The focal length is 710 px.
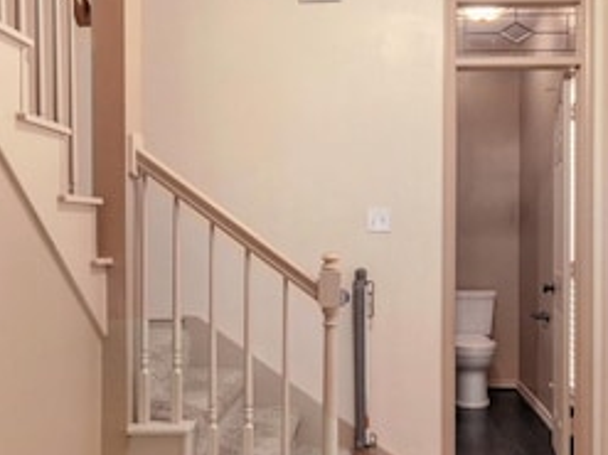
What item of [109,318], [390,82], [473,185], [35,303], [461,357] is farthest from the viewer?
[473,185]

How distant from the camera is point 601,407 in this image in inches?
115

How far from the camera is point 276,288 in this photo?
3069 millimetres

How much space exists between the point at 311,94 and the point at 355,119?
0.22m

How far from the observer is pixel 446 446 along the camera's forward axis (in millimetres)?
3070

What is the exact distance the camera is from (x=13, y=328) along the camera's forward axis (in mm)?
1712

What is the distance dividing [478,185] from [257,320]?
251cm

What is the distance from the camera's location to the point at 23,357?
1.76m

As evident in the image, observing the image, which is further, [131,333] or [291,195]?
[291,195]

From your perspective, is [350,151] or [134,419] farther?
[350,151]

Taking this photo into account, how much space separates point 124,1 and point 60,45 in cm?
28

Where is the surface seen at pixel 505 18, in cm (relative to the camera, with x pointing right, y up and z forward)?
(95, 98, 328)

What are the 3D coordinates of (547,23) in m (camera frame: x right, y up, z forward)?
(1.13, 0.94, 3.23)

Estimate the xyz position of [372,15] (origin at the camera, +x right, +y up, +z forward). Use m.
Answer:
(0.31, 0.92, 3.09)

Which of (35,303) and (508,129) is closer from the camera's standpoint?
(35,303)

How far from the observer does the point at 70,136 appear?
2037 millimetres

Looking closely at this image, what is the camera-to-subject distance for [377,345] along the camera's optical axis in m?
3.11

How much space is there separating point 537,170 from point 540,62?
1.37 m

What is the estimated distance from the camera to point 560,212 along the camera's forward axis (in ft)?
11.2

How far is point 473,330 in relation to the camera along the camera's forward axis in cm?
453

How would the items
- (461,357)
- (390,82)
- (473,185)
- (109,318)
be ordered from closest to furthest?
(109,318) < (390,82) < (461,357) < (473,185)

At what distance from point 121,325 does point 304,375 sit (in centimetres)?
109

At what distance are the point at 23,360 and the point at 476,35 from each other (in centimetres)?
249
